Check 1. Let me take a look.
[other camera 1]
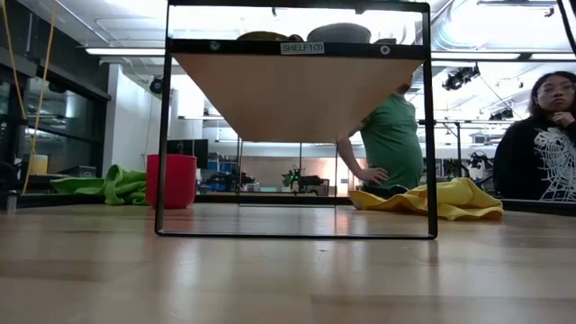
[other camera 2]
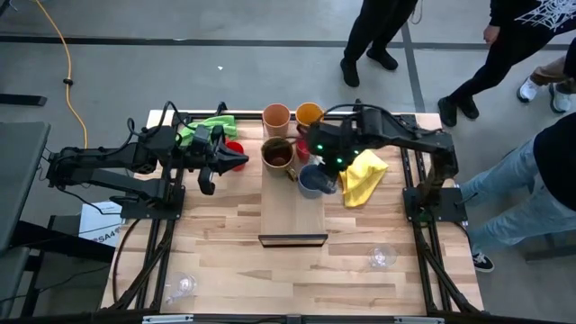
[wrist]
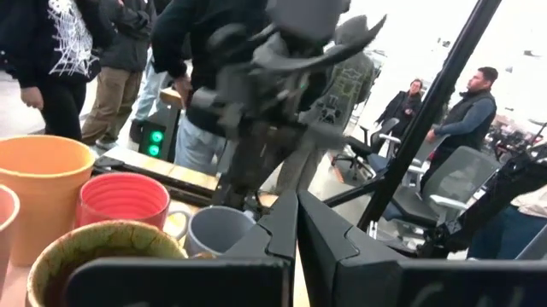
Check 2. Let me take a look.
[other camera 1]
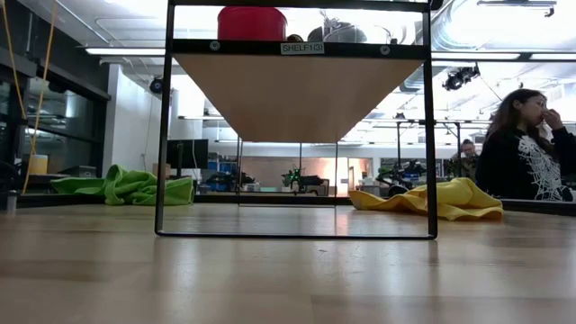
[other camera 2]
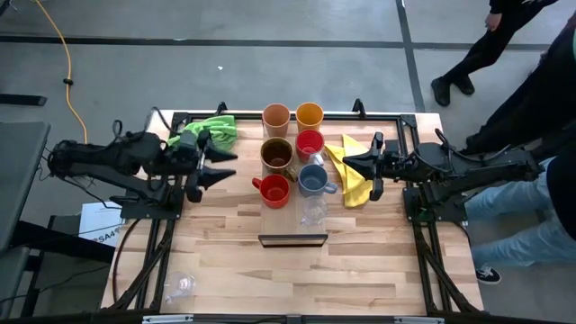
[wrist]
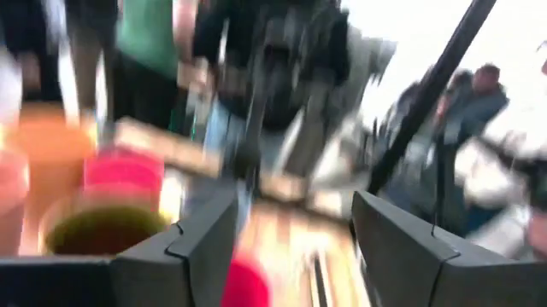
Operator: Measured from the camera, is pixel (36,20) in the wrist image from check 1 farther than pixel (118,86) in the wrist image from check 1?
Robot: no
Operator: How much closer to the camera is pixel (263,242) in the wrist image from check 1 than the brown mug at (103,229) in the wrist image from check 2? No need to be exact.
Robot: 21 cm
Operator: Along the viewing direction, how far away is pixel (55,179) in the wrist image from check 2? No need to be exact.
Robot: 28 cm
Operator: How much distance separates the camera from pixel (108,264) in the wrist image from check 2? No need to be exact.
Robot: 3 cm
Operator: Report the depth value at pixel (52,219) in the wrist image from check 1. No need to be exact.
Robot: 27 cm
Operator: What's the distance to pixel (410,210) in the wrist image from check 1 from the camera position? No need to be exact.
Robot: 191 cm
